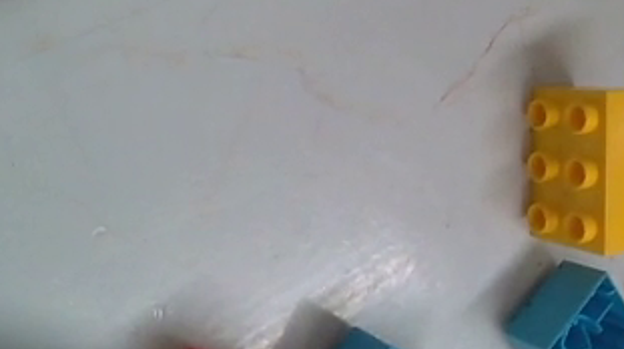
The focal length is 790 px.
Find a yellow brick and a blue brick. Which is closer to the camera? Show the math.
Yellow brick: at (588, 145), depth ≈ 22.7 cm
Blue brick: at (576, 335), depth ≈ 25.0 cm
Depths: 22.7 < 25.0
Closer to the camera: yellow brick
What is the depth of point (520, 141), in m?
0.25
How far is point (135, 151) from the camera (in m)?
0.18
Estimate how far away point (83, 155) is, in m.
0.17
